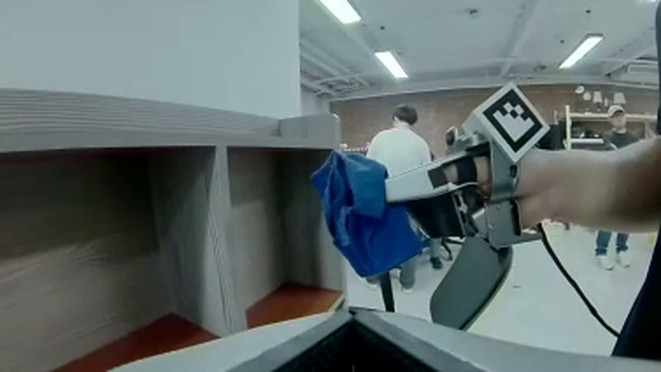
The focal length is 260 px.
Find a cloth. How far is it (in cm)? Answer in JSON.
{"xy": [362, 209], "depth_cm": 22.8}
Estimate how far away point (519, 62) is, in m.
3.802
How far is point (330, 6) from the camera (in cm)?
192.5
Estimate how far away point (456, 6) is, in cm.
259.6
